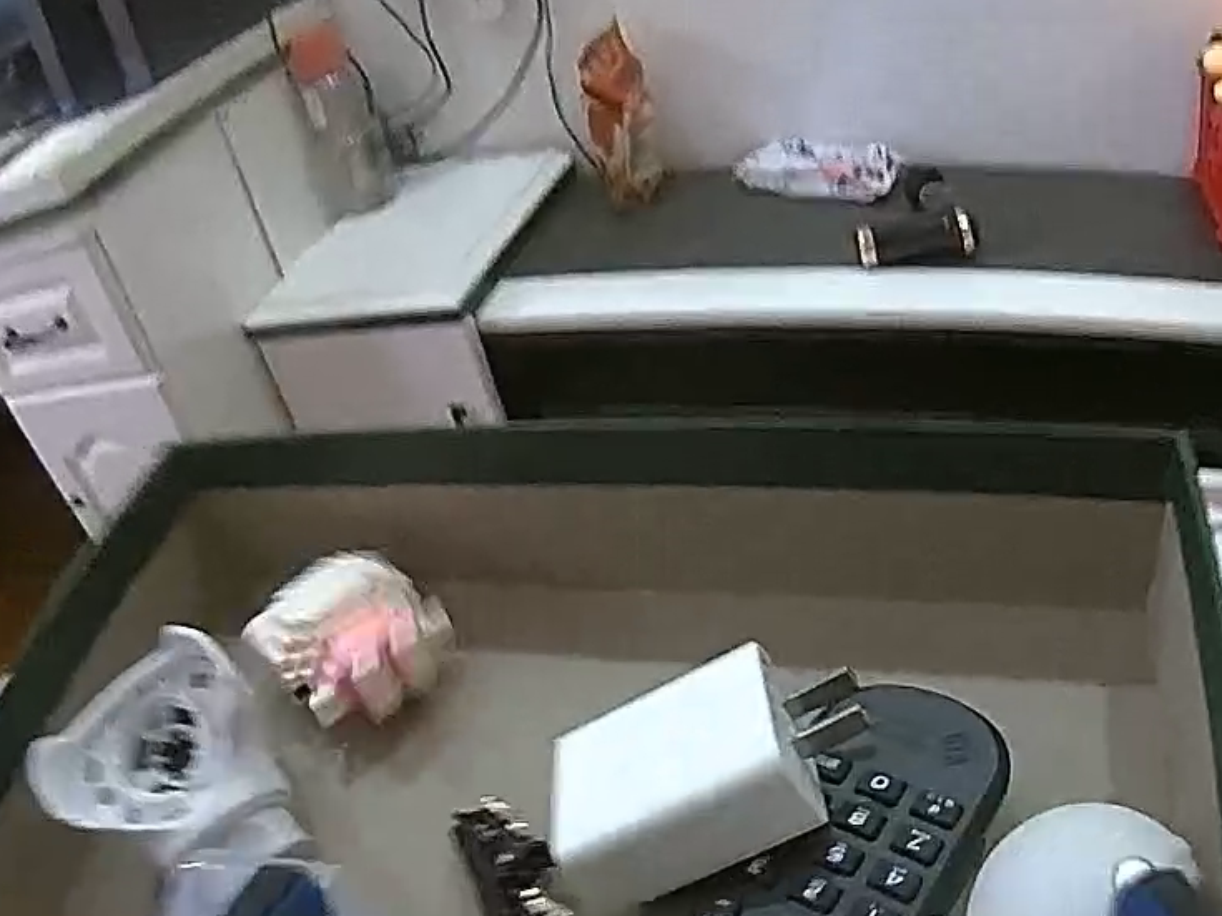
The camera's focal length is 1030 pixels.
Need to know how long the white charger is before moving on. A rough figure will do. Roughly 72 millimetres at its longest.
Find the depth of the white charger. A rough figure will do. The white charger sits about 191 millimetres away.
